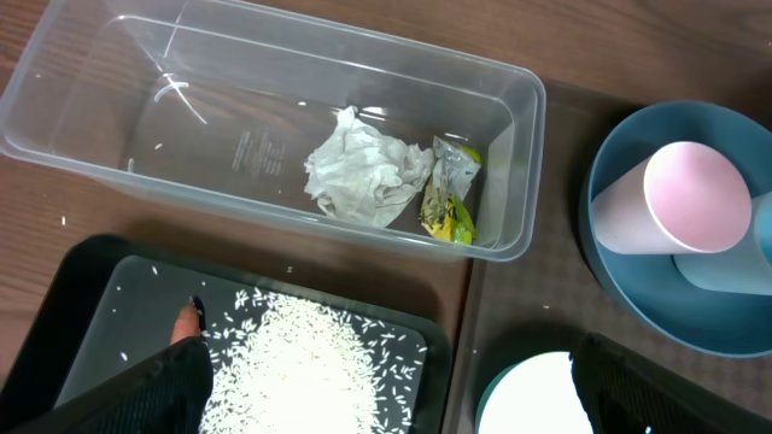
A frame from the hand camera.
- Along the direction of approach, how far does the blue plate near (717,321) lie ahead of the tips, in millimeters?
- The blue plate near (717,321): 174 millimeters.
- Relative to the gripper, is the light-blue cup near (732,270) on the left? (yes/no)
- no
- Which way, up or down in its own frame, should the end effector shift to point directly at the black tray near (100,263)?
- For pointing at the black tray near (100,263), the required vertical shift in the gripper frame is down.
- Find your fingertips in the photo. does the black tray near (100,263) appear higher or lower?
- In the photo, the black tray near (100,263) appears higher than the fingertips.
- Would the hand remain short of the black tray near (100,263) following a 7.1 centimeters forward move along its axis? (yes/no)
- yes
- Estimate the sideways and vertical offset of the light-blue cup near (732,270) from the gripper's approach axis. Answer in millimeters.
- It's 248 millimeters to the right and 85 millimeters down.
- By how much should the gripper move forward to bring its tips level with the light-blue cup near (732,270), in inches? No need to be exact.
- Something like 6 inches.
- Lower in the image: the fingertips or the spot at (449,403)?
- In the image, the spot at (449,403) appears lower than the fingertips.
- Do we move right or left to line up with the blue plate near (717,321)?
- Easy: right.
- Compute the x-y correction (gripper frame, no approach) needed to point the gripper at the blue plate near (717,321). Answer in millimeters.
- The alignment correction needed for the blue plate near (717,321) in gripper coordinates is 265 millimeters to the right and 141 millimeters down.
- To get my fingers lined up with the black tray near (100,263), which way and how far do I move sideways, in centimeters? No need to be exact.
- I'd say 21 centimeters to the left.
